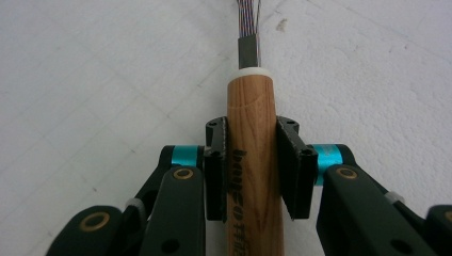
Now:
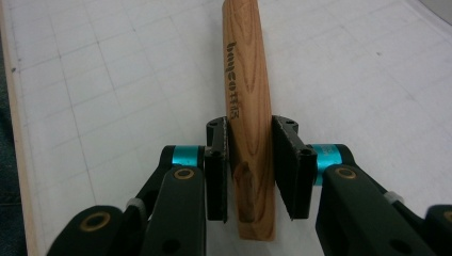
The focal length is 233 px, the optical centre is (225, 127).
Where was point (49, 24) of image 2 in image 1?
out of view
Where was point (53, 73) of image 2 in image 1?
out of view
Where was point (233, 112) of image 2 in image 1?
moved
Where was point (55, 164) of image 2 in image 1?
out of view
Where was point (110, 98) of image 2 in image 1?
out of view
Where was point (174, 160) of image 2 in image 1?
on the gripper
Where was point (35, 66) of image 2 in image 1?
out of view
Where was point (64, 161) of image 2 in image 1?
out of view
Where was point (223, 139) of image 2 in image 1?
on the gripper
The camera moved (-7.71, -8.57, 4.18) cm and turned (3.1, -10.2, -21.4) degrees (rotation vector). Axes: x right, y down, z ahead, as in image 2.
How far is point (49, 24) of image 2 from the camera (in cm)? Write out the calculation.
Match in image 1: out of view, so can't triangulate
Depth by eye: about 15.0 cm
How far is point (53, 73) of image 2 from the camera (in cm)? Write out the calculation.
Match in image 1: out of view, so can't triangulate
Depth by eye: about 13.4 cm
